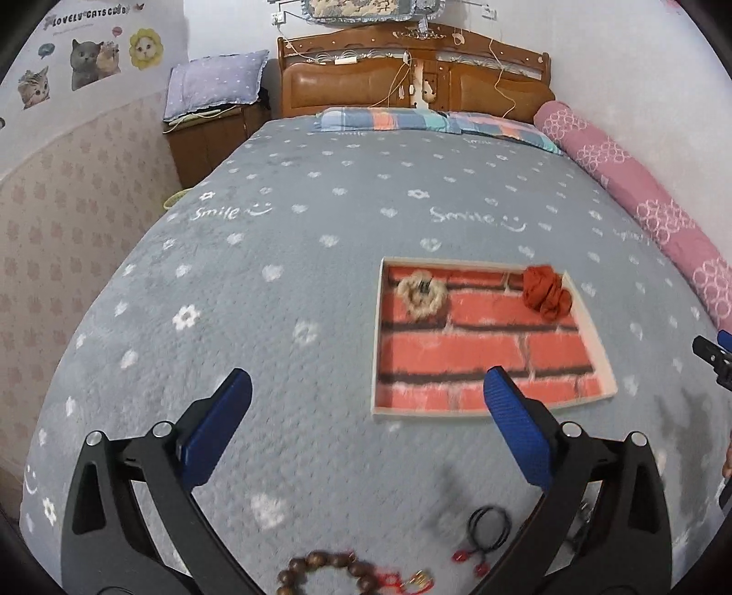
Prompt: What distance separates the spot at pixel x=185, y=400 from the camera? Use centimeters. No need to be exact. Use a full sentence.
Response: The camera is separated from the spot at pixel x=185, y=400 by 28cm.

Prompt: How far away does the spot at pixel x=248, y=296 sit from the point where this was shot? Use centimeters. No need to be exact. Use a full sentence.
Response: From the look of it, the spot at pixel x=248, y=296 is 42cm from the camera.

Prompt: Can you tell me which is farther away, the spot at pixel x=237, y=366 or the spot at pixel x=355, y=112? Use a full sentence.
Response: Of the spot at pixel x=237, y=366 and the spot at pixel x=355, y=112, the more remote from the camera is the spot at pixel x=355, y=112.

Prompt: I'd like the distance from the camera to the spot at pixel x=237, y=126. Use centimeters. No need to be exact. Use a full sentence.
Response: The spot at pixel x=237, y=126 has a depth from the camera of 128cm.

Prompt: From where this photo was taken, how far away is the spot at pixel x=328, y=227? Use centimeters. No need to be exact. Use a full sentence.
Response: The camera sees the spot at pixel x=328, y=227 at a depth of 56cm.

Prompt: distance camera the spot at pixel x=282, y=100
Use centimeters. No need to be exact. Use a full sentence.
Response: The spot at pixel x=282, y=100 appears at a camera distance of 140cm.

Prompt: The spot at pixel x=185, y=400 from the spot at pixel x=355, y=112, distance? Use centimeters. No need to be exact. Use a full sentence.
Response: The vector from the spot at pixel x=185, y=400 to the spot at pixel x=355, y=112 has a length of 137cm.

